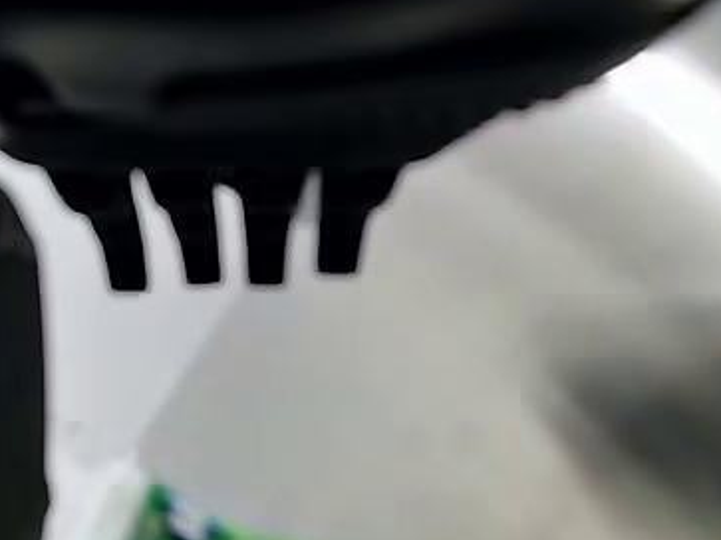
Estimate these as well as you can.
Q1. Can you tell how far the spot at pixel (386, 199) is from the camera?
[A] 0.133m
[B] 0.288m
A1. [A] 0.133m

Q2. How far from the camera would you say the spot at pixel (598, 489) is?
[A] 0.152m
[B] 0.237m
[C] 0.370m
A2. [B] 0.237m

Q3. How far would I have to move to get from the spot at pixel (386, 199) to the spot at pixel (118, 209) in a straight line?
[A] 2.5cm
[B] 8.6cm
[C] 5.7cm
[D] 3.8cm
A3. [C] 5.7cm

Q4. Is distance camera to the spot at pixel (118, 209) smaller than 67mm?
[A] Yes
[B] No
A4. [B] No

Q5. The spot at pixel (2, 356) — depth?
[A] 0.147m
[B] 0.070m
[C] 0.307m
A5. [B] 0.070m

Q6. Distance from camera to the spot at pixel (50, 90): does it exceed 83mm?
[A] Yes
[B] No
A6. [B] No

